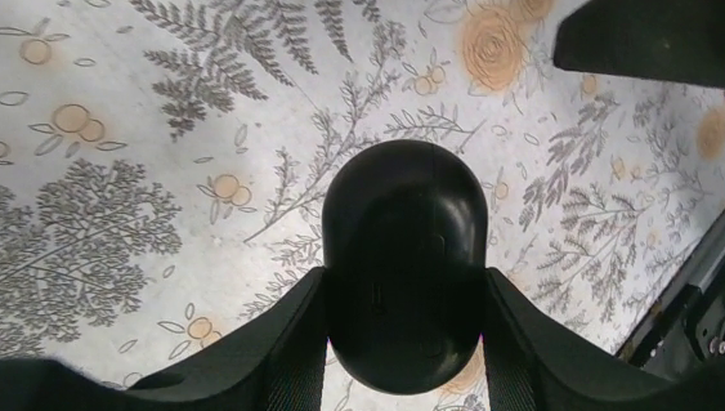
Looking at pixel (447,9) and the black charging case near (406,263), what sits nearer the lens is the black charging case near (406,263).
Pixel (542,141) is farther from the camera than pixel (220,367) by 23 cm.
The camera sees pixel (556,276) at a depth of 34 cm.
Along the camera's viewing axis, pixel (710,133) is 39 cm out.
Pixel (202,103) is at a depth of 23 cm.
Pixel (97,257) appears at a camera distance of 22 cm.
